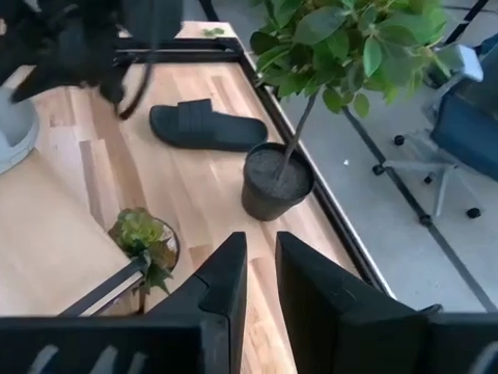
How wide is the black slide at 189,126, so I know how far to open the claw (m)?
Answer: About 0.100 m.
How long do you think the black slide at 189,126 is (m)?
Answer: About 0.245 m.
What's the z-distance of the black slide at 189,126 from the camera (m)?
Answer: About 0.652 m.
